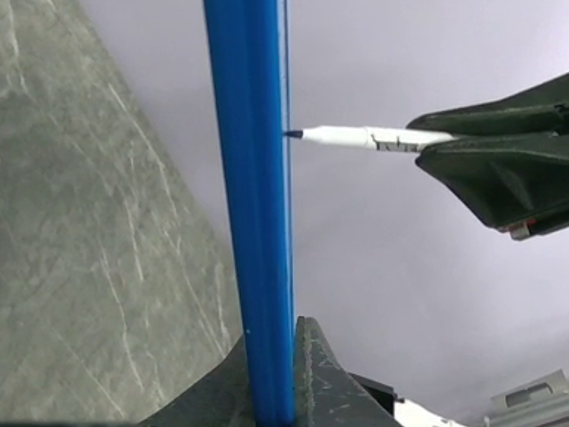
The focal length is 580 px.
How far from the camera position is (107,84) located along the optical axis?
0.616 metres

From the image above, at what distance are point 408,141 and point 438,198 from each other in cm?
44.3

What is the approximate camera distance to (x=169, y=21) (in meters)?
0.659

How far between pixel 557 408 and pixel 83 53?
2.316 feet

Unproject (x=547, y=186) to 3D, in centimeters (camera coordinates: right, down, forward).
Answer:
(13.0, -1.3, 27.9)

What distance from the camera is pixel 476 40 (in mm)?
619

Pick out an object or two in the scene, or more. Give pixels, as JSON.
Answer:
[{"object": "blue vertical strip", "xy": [243, 167]}]

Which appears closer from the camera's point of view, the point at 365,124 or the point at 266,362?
the point at 266,362

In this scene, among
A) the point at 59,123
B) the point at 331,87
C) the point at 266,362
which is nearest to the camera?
the point at 266,362

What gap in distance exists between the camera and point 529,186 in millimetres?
281

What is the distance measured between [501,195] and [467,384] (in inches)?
21.96

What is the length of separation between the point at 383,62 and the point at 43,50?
340 millimetres

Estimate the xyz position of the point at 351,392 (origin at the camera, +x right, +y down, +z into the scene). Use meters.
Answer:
(0.011, 0.029, 0.092)

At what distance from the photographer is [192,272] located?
60.3cm

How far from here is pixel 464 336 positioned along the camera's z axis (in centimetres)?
74.0

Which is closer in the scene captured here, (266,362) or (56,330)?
(266,362)

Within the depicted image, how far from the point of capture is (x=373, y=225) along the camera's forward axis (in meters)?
0.703

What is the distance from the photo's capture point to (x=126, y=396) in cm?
42.4
